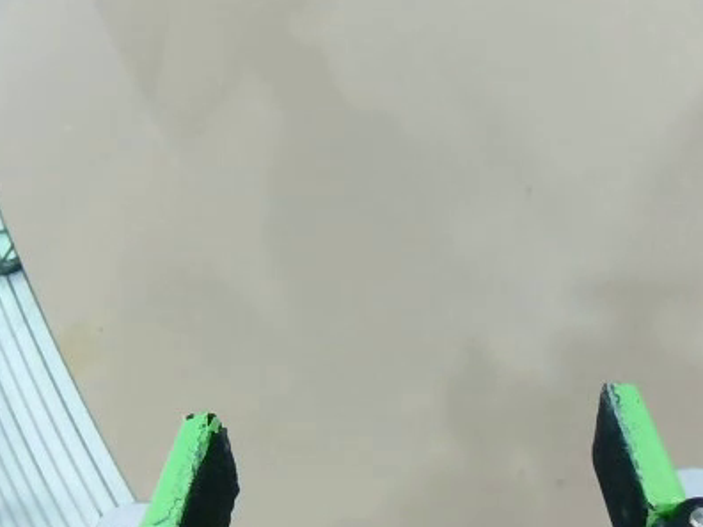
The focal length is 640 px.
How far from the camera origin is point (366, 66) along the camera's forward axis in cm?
46.7

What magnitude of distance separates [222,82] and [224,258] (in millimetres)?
146

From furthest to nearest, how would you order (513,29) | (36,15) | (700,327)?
1. (36,15)
2. (513,29)
3. (700,327)

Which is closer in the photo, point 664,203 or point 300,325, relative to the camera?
point 664,203

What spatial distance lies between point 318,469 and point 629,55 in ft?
1.203

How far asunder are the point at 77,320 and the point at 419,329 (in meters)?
0.302

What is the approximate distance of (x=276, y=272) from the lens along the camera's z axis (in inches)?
18.51

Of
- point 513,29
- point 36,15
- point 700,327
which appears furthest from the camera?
point 36,15

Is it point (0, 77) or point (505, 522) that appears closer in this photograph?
point (505, 522)

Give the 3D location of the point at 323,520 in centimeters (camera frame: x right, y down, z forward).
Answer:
(-2.0, 18.5, 43.7)

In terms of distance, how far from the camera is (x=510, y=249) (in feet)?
1.374

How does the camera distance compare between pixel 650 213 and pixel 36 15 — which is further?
pixel 36 15

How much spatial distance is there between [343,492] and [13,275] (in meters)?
0.534

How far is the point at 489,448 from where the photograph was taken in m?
0.408

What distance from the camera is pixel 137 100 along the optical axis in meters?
0.532

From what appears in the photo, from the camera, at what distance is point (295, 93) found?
483 mm

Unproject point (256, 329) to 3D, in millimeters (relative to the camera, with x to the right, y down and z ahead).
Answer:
(-70, 49, 471)

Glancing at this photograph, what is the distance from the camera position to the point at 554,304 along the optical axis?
1.330 feet

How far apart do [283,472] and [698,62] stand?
0.418m

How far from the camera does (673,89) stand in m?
0.393

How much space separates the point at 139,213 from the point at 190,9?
0.187 meters

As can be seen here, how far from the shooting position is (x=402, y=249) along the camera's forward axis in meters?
0.442

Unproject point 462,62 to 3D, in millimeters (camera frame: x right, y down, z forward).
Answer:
(80, -144, 444)
